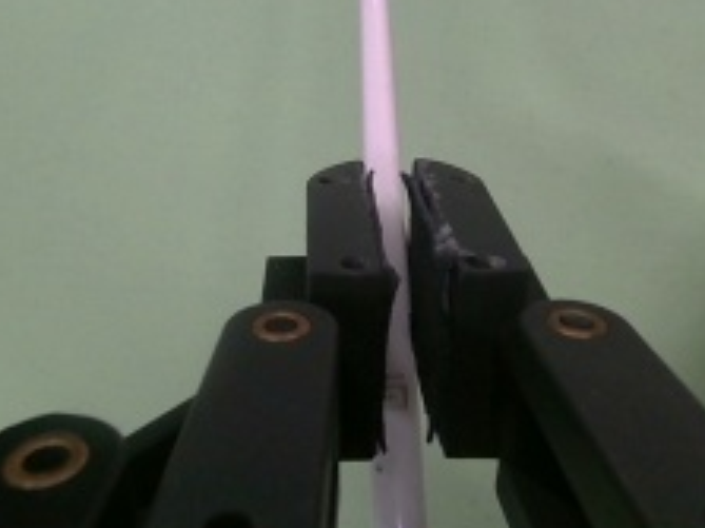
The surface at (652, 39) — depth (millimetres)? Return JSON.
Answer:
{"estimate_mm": 160}
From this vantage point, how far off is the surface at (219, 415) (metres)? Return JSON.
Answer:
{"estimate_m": 0.063}
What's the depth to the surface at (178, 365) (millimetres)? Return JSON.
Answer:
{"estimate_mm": 176}
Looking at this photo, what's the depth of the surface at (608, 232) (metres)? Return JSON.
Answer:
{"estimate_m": 0.150}
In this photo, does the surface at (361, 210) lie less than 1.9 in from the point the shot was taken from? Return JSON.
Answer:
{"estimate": false}
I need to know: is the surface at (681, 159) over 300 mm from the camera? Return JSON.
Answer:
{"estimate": false}
